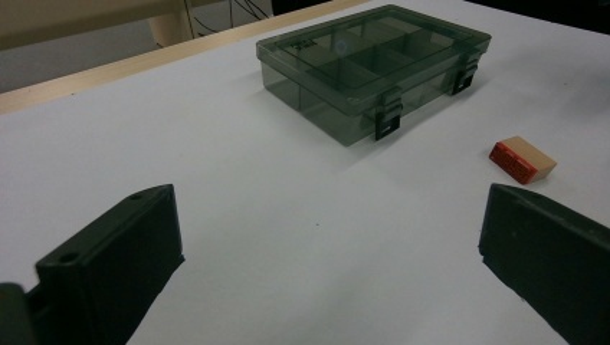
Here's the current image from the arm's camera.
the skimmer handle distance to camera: not visible
camera depth of pixel (315, 164): 24.6 centimeters
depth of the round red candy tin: round red candy tin not visible
block pixel: (522, 158)
